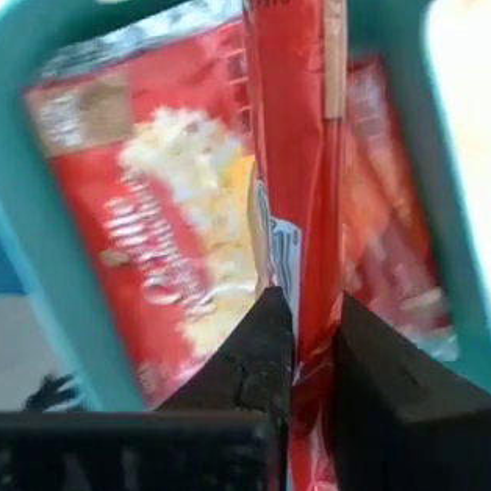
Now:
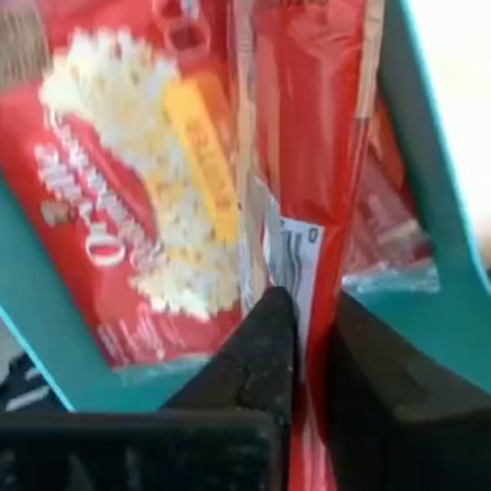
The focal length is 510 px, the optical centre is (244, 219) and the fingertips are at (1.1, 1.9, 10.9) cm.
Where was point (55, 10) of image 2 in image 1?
[141, 86]
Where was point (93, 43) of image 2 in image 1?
[173, 118]
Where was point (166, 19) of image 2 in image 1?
[236, 103]
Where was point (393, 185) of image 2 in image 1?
[418, 256]
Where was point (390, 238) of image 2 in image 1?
[413, 305]
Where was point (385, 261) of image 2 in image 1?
[409, 326]
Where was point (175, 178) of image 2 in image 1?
[231, 237]
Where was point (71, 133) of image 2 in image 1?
[143, 191]
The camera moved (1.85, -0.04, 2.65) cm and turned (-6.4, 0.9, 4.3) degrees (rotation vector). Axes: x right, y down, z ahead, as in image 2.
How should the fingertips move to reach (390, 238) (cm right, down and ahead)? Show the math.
In image 1: (413, 305)
Lens distortion: small, but the shift is too small to rely on once the turn is undone
Depth ≈ 23.2 cm
Right of the camera = (x − centre x) × depth ÷ focal length = (390 − 244) × 23.2 ÷ 510 = 6.6 cm
Down from the camera = (y − centre y) × depth ÷ focal length = (238 − 219) × 23.2 ÷ 510 = 0.9 cm
From the fingertips = (right, down, depth) − fingertips = (6.6, 0.9, 23.2) − (1.1, 1.9, 10.9) = (5.5, -1.0, 12.3) cm
Would closing now pinch that exact spot? no
